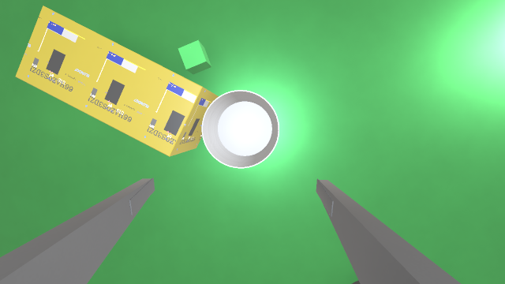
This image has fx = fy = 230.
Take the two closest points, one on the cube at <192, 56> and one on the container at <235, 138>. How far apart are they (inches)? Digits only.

2.4

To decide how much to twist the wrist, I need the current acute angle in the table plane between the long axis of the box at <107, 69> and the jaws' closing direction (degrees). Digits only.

27

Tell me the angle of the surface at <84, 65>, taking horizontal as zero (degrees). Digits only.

0

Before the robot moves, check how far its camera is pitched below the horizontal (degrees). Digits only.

85

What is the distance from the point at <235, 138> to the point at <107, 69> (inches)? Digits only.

7.2

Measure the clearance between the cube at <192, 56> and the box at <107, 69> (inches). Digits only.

0.5

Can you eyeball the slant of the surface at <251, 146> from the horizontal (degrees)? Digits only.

0

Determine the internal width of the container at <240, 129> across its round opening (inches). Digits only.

3.8

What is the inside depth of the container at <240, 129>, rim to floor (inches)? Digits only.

2.3

